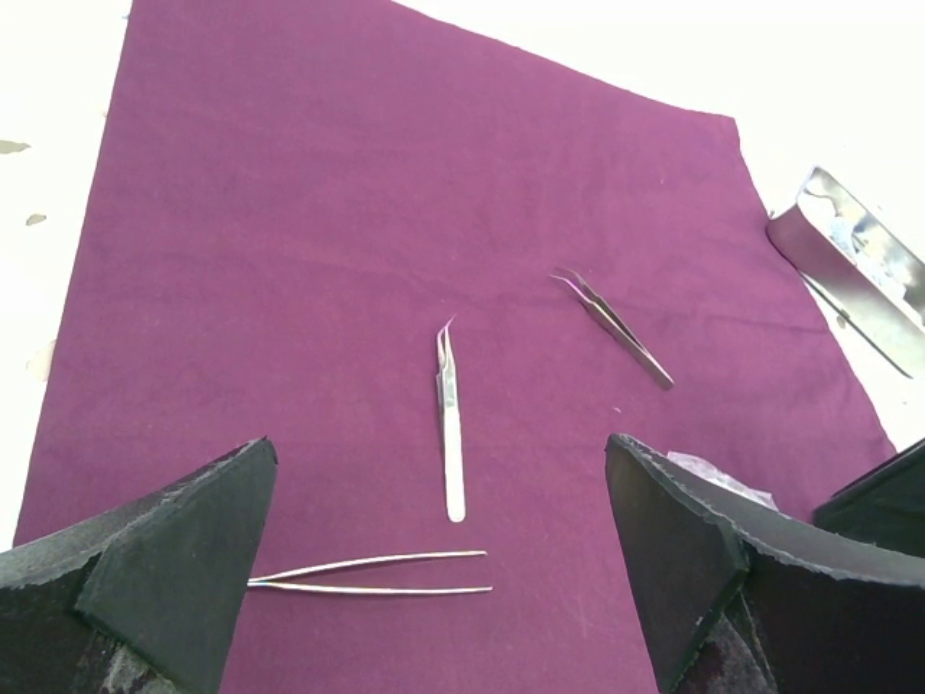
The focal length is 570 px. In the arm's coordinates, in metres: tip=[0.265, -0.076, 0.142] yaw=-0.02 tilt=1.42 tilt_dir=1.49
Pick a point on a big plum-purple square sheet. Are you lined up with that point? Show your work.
Big plum-purple square sheet: pixel (333, 177)
Where the gripper would land if lowered straight down: (329, 553)
Offset right in the image ≈ -0.029 m
Offset up in the image ≈ 0.230 m
Image right, in the arm's axes = (cos(yaw), sin(yaw)) = (cos(-0.02), sin(-0.02)) = (1.000, -0.020)
Image up, in the arm's axes = (-sin(yaw), cos(yaw)) = (0.020, 1.000)
Move = offset right · image right + offset up · image up = -0.029 · (1.000, -0.020) + 0.230 · (0.020, 1.000) = (-0.024, 0.231) m
Target = tip + move = (0.265, -0.076) + (-0.024, 0.231) = (0.241, 0.155) m
Length of the move = √((-0.024)² + 0.231²) = 0.232 m
Lined up (within 0.02 m)? 0.232 ≥ 0.02, so no
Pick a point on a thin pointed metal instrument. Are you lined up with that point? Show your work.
Thin pointed metal instrument: pixel (593, 302)
Where the gripper would land if lowered straight down: (329, 553)
Offset right in the image ≈ 0.163 m
Offset up in the image ≈ 0.186 m
Image right, in the arm's axes = (cos(yaw), sin(yaw)) = (cos(-0.02), sin(-0.02)) = (1.000, -0.020)
Image up, in the arm's axes = (-sin(yaw), cos(yaw)) = (0.020, 1.000)
Move = offset right · image right + offset up · image up = 0.163 · (1.000, -0.020) + 0.186 · (0.020, 1.000) = (0.167, 0.183) m
Target = tip + move = (0.265, -0.076) + (0.167, 0.183) = (0.432, 0.107) m
Length of the move = √(0.167² + 0.183²) = 0.248 m
Lined up (within 0.02 m)? 0.248 ≥ 0.02, so no
